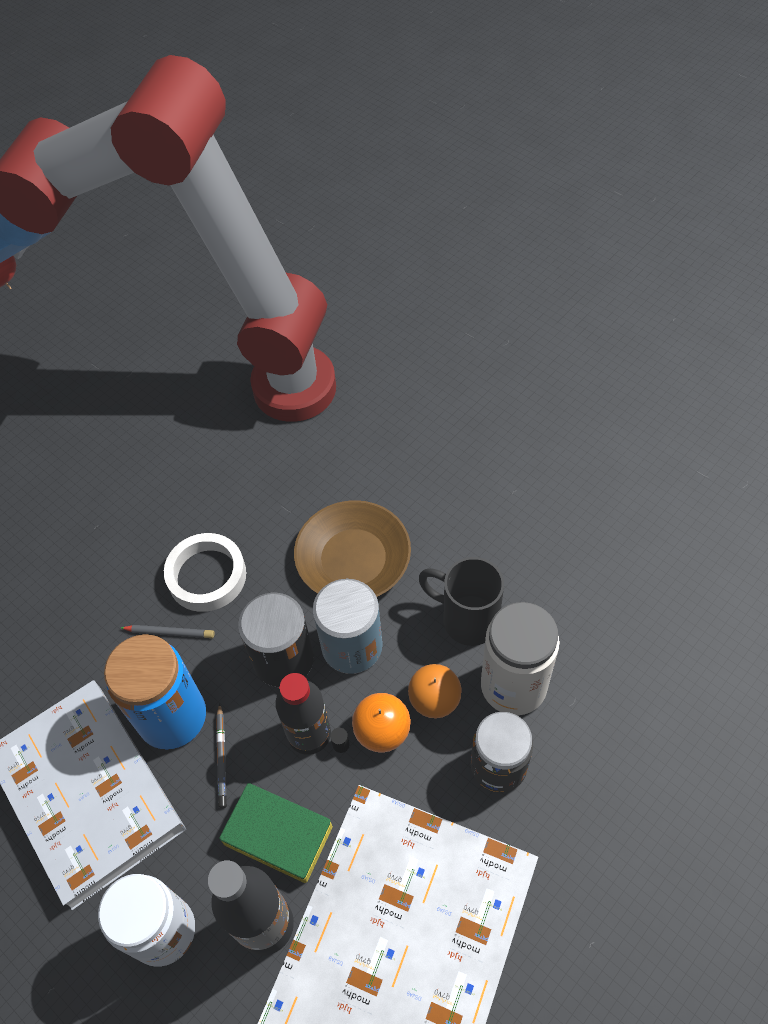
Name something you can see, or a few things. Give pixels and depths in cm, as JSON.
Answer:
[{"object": "mug", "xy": [470, 591], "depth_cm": 119.5}]

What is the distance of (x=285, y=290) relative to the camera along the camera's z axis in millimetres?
1217

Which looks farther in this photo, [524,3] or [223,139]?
[524,3]

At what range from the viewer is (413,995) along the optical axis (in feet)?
3.205

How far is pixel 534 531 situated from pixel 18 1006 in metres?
0.788

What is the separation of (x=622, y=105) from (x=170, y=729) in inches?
51.86

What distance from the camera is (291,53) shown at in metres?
1.825

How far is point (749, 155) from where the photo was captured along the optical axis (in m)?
1.620

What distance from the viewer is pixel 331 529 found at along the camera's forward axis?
1.261m

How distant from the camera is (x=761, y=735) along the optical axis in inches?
43.39

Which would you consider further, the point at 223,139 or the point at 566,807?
the point at 223,139

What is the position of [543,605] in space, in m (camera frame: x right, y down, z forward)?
(0.197, 0.115, 1.199)

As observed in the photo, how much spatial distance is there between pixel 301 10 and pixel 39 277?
80.4cm

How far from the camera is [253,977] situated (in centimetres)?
99.2

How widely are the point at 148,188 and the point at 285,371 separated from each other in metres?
0.575

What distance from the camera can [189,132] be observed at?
39.74 inches

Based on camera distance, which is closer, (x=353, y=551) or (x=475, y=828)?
(x=475, y=828)

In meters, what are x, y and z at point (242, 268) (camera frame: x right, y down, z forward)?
(-0.170, -0.292, 1.164)
